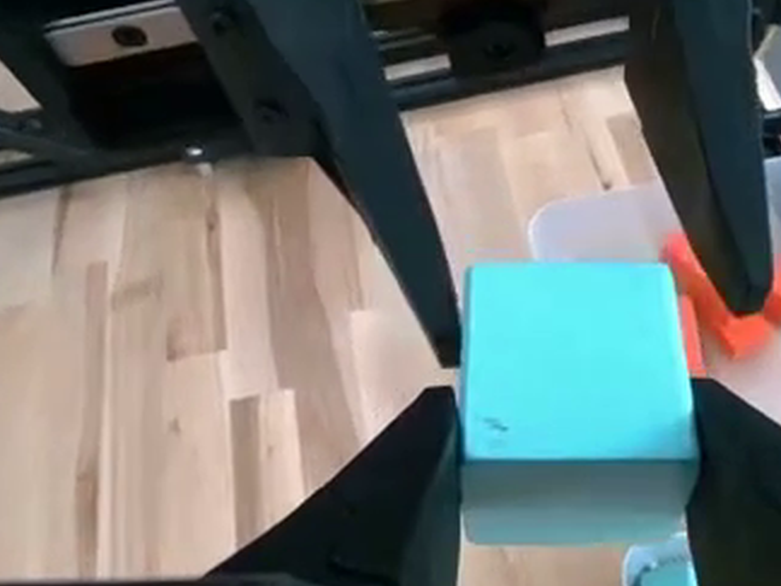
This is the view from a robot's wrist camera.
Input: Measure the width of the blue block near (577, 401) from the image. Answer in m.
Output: ~0.030 m.
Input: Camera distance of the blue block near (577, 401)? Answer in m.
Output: ~0.100 m.
